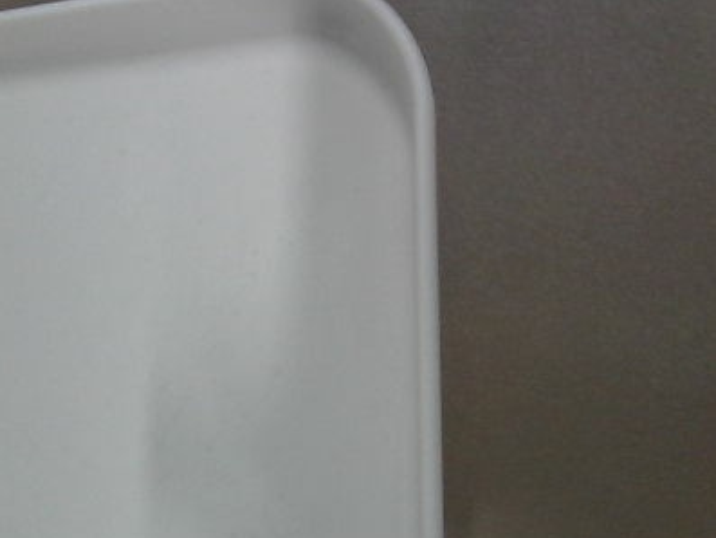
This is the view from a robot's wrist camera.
Q: Along the viewing direction, how far away is point [670, 378]? (Unit: cm) Answer in JSON.
A: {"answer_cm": 21.5}
Q: Depth of point [168, 511] from the viewer? (Unit: cm) Answer in JSON.
A: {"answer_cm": 20.8}
Q: distance camera point [336, 347]
(Unit: cm) Answer in JSON.
A: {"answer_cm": 20.2}
Q: Estimate depth: point [522, 500]. (Unit: cm) Answer in JSON.
A: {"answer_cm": 21.8}
Q: Find the depth of point [516, 31]. (Unit: cm) Answer in JSON.
A: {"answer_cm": 22.9}
Q: Does point [195, 121] lie beyond 10 cm of the camera? Answer in JSON.
A: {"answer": true}
